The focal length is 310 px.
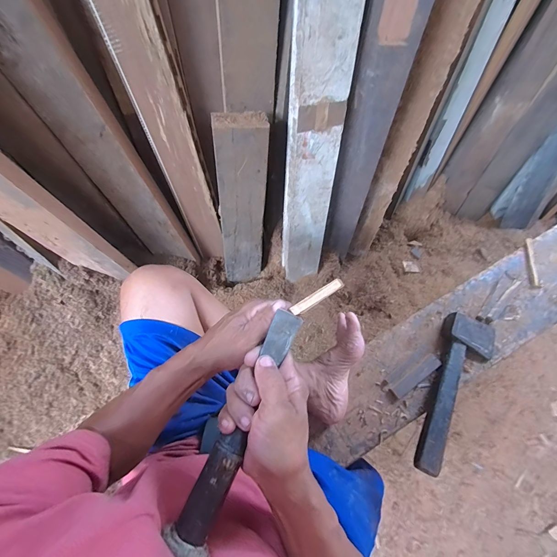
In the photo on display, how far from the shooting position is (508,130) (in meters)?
1.02

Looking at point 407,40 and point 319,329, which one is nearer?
point 407,40

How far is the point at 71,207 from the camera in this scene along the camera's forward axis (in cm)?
82.2

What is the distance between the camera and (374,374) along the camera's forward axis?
67.2 centimetres

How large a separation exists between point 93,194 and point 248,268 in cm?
50.4

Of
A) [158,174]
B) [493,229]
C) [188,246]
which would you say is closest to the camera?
[158,174]

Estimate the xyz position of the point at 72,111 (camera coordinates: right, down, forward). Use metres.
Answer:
(-0.415, -0.336, 0.620)

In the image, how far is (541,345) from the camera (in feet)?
4.13

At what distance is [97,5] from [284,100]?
37.7 centimetres

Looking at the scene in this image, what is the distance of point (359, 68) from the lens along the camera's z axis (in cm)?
67.2

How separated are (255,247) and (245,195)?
0.709 ft

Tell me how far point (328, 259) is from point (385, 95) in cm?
55.3

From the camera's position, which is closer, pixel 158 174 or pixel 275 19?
pixel 275 19

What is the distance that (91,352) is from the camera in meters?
0.95

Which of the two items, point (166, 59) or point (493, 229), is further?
point (493, 229)

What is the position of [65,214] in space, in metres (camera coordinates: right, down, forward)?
(-0.475, -0.144, 0.689)

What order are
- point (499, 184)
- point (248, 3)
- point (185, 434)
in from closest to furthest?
point (185, 434)
point (248, 3)
point (499, 184)

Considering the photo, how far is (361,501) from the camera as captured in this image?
1.907ft

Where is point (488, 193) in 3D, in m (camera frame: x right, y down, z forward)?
(0.858, -0.346, 1.257)

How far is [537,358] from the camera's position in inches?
49.43

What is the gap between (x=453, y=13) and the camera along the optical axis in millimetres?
653

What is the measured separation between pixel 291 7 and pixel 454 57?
39.2cm

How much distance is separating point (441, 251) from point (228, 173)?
998 millimetres
